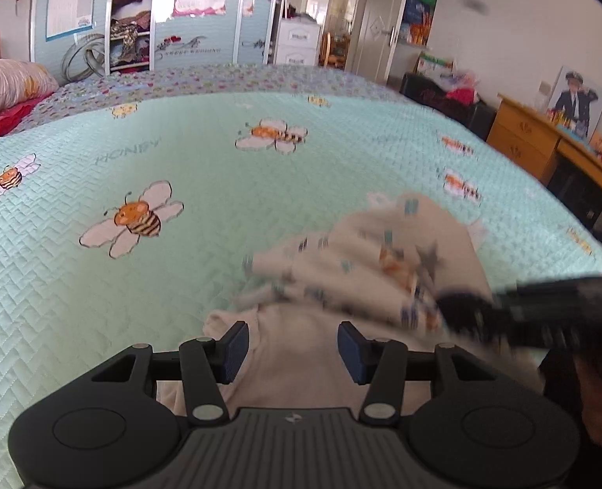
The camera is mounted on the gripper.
From where the picture was taken, the point at x=120, y=197 is about 34 cm away.
Seen from the camera, the point at x=198, y=169 lies at a depth of 41 cm.
The additional distance from the camera to the point at x=287, y=62, beyond the point at x=228, y=428, is 209 cm.
The estimated depth of the point at x=106, y=278 from the camera is 24 cm.
From the lens, the point at x=298, y=11 is about 198 cm away.
The estimated depth of the point at x=175, y=294 from the camera is 24 cm.
Measured point to point, the point at x=106, y=278 and the point at x=175, y=294 are 8 cm apart.
